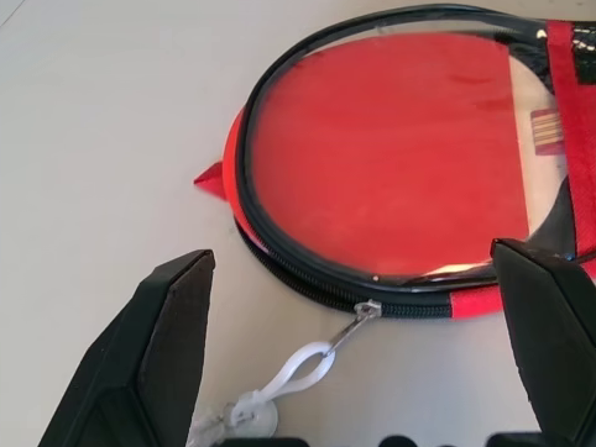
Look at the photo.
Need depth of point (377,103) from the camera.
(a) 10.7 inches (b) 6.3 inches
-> a
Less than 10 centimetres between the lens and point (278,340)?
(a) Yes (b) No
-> b
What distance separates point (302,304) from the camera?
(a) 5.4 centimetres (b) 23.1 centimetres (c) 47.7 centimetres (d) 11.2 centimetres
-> b
